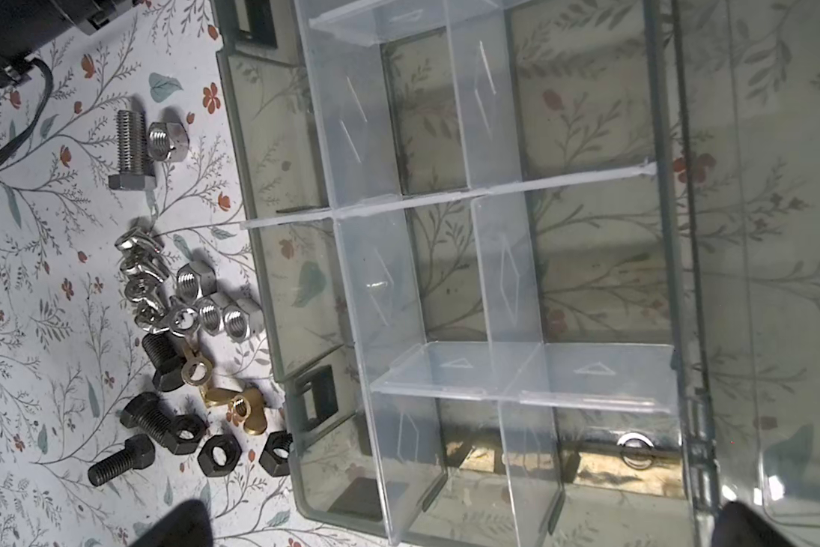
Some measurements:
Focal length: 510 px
In this view, are the fingertips located to the left of the black bolt at 136,455? Return a boolean.
Answer: false
Relative to the black bolt at 136,455, is the silver nut at 197,275 up or down in the image?
Answer: up
Hey, can you tell whether the silver nut at 197,275 is left or right of the gripper in this picture?
Answer: left
